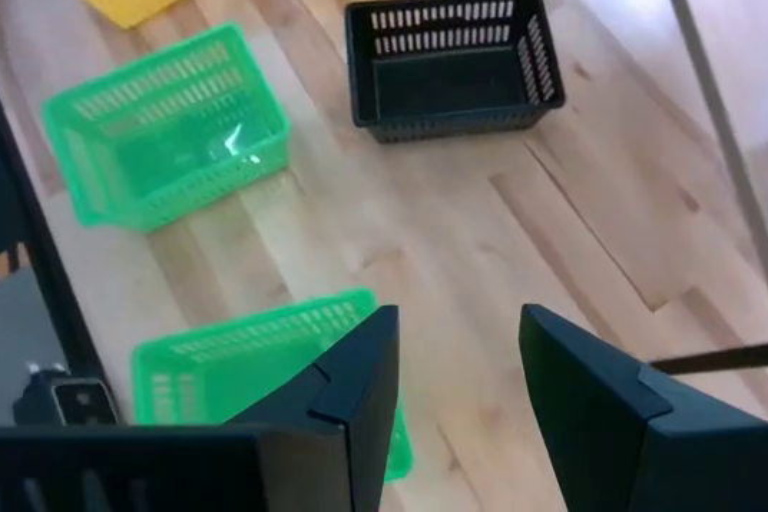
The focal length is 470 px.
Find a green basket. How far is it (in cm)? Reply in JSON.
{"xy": [169, 131], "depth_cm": 39.2}
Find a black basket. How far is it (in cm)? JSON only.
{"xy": [450, 55], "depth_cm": 41.3}
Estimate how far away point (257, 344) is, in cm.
32.5
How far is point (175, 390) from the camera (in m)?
0.308
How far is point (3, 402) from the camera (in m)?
0.329
